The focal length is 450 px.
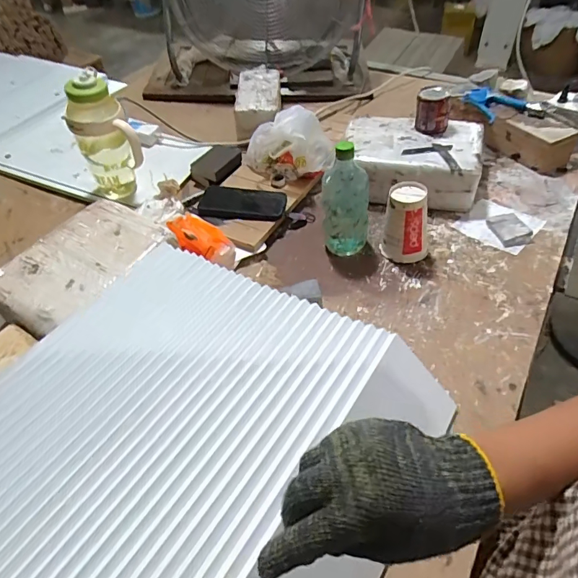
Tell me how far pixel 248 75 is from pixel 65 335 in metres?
0.854

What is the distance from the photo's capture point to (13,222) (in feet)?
3.131

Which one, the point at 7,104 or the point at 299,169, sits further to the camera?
the point at 7,104

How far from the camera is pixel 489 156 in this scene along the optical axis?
1011 mm

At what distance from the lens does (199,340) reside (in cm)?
60.4

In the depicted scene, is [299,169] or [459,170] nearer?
[459,170]

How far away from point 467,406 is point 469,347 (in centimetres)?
10.1

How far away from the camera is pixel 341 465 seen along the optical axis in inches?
11.10

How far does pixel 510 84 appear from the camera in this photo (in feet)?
3.428

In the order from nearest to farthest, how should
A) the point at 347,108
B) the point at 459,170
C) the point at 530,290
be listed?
1. the point at 530,290
2. the point at 459,170
3. the point at 347,108

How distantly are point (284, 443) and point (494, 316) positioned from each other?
1.302 feet

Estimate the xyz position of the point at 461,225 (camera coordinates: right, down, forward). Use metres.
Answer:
(0.324, -0.119, 0.848)

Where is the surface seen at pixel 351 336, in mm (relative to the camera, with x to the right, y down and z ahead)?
(80, 61, 577)

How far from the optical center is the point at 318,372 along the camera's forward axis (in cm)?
55.6

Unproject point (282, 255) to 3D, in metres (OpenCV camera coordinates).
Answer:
(-0.011, -0.061, 0.824)

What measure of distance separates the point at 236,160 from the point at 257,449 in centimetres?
71.3

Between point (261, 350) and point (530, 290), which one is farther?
point (530, 290)

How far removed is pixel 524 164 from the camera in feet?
3.161

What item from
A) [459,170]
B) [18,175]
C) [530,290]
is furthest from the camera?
[18,175]

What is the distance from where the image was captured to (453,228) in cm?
84.6

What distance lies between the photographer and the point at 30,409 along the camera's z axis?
1.837 ft

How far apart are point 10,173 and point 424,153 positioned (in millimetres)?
923

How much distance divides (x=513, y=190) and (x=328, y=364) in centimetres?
60.1
